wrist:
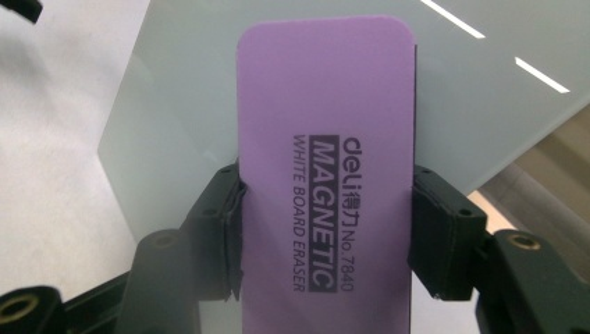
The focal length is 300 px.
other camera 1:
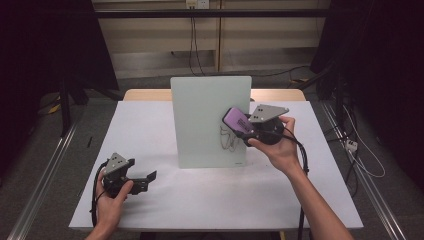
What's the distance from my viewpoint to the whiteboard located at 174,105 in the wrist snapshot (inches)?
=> 7.4
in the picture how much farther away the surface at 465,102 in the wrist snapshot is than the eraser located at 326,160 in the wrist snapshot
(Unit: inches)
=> 1.0
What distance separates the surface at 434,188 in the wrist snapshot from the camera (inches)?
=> 3.2
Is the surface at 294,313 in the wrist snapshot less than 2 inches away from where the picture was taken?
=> no
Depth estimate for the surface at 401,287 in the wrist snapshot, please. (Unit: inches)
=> 3.4
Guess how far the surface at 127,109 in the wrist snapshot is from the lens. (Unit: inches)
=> 8.9
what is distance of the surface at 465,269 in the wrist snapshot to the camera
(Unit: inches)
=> 2.8
